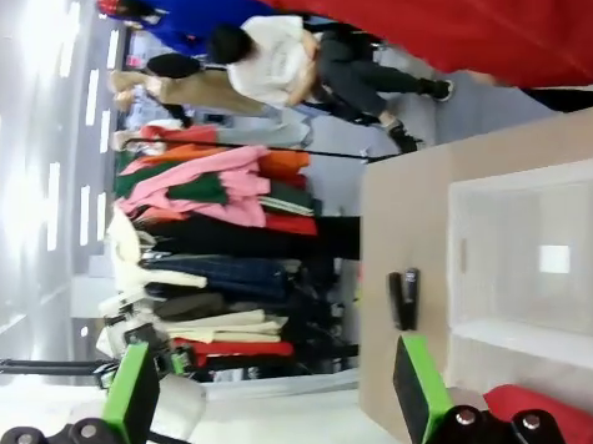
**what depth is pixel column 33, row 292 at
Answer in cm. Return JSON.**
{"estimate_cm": 335.5}

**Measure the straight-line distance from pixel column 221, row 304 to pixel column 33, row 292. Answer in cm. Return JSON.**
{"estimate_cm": 239.0}

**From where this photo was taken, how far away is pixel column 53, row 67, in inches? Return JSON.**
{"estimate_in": 144.2}

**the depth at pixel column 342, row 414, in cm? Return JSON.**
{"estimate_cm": 154.2}

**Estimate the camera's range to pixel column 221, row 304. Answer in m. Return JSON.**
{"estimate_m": 1.922}

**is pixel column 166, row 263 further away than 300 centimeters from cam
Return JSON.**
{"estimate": false}

